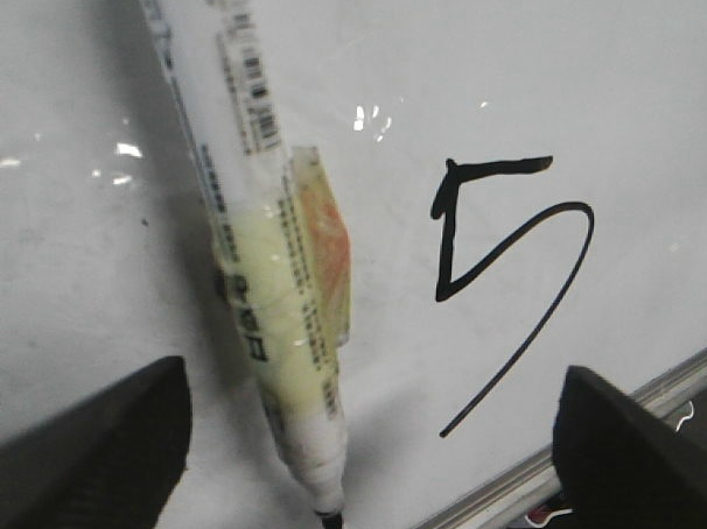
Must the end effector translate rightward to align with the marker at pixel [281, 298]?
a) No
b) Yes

a

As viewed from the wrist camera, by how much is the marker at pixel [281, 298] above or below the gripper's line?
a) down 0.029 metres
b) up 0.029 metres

b

